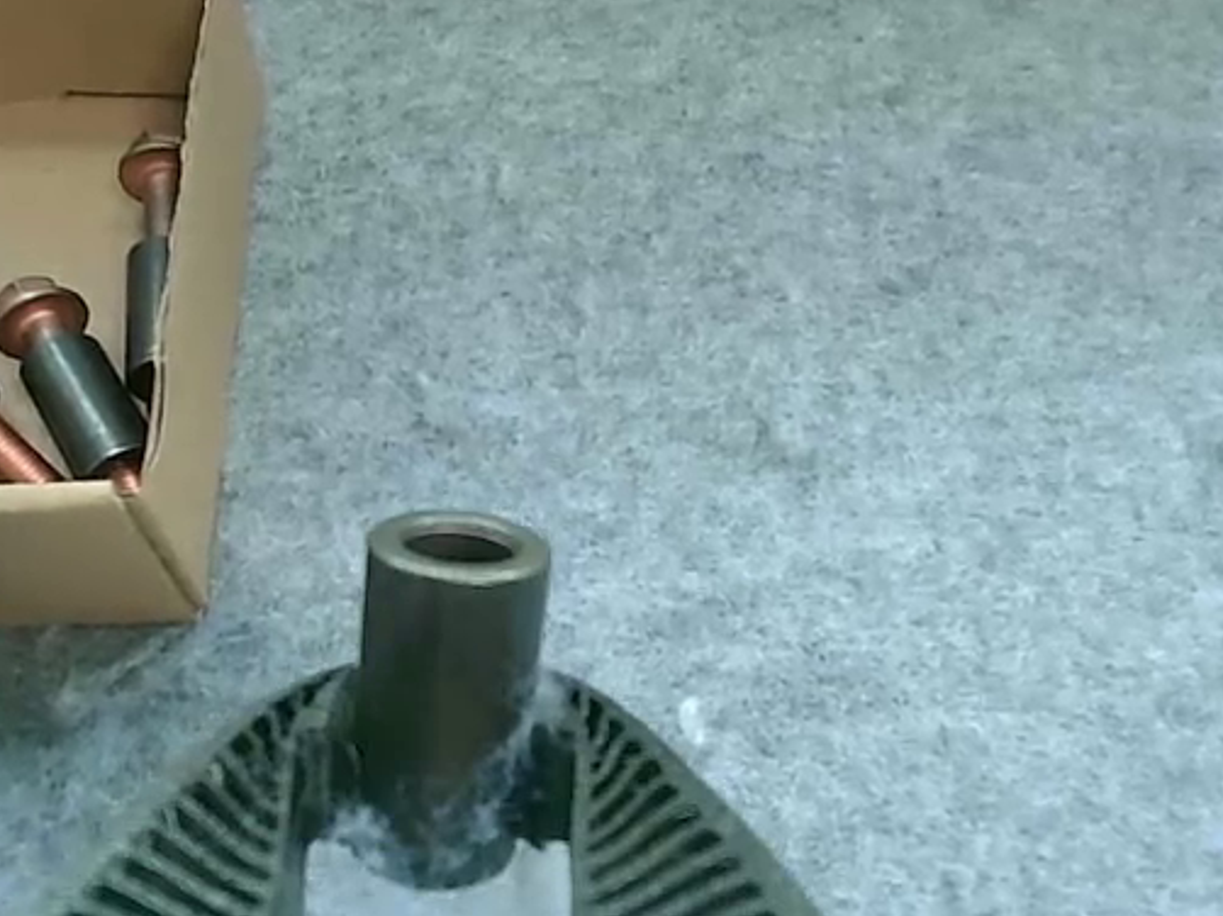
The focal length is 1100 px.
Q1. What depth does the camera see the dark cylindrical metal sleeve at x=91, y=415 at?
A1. 22.2 cm

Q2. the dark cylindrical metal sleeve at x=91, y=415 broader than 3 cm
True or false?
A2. false

